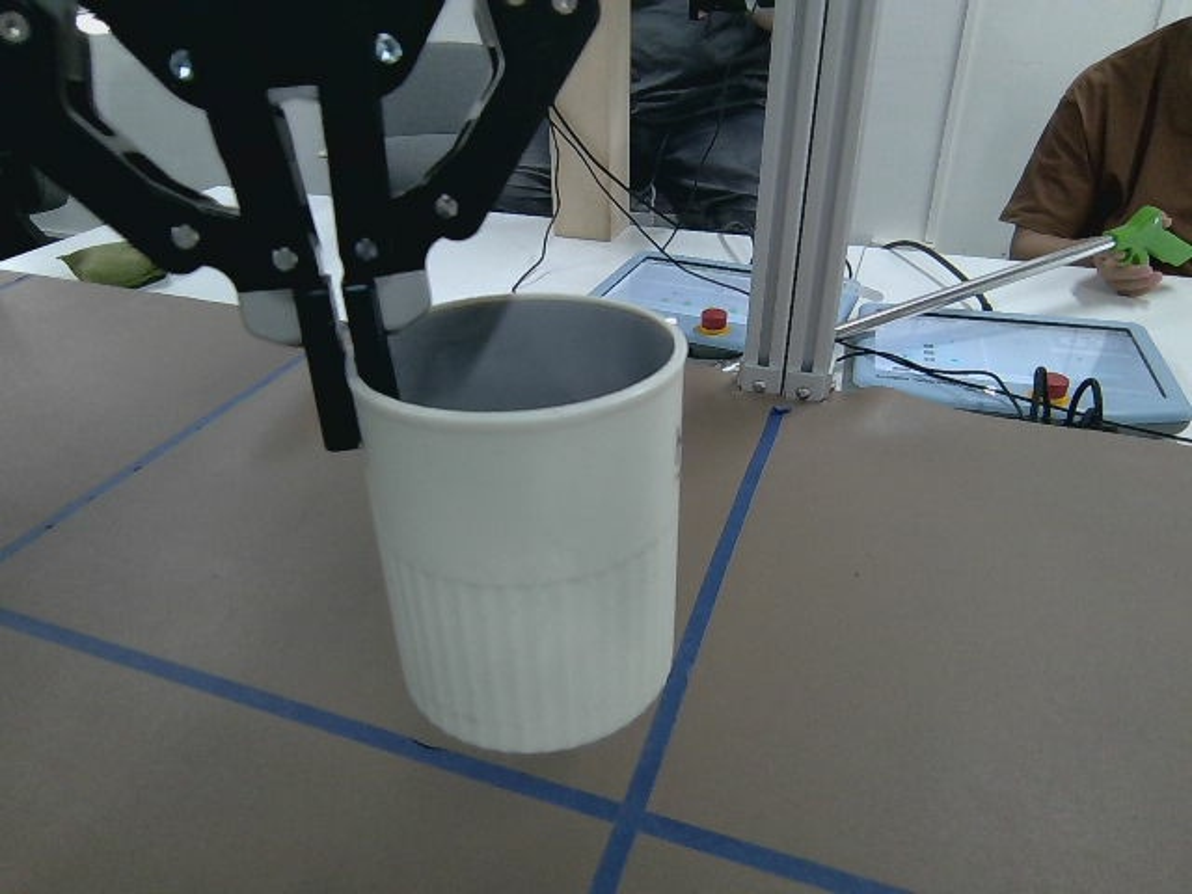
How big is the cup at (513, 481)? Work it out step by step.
Real span ≈ 13.0 cm
Endpoints: (502, 751), (522, 295)
Span in pixels = √((522 - 502)² + (751 - 295)²) = 456 px
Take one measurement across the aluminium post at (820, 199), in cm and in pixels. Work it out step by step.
Real span ≈ 6.1 cm
Endpoints: (761, 192), (854, 203)
Span in pixels = √((854 - 761)² + (203 - 192)²) = 94 px
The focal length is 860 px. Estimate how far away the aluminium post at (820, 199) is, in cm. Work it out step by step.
Depth = focal length × real span / span in pixels = 860 × 6.1 / 94 = 55.8 cm
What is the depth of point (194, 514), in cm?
53.4
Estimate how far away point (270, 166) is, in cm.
19.5
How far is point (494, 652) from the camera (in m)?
0.220
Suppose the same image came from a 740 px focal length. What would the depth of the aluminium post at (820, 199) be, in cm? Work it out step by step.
Depth = focal length × real span / span in pixels = 740 × 6.1 / 94 = 48.0 cm
